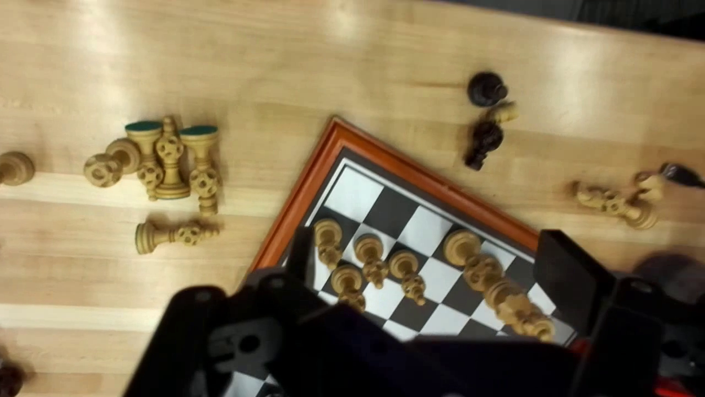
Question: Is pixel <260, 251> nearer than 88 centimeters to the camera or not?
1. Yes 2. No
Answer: 1

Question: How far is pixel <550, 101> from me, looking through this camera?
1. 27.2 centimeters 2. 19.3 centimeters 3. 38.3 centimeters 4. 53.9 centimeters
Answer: 3

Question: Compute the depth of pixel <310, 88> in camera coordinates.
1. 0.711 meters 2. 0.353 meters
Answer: 2

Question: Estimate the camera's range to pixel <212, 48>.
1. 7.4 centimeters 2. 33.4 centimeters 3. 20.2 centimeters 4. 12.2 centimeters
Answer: 2

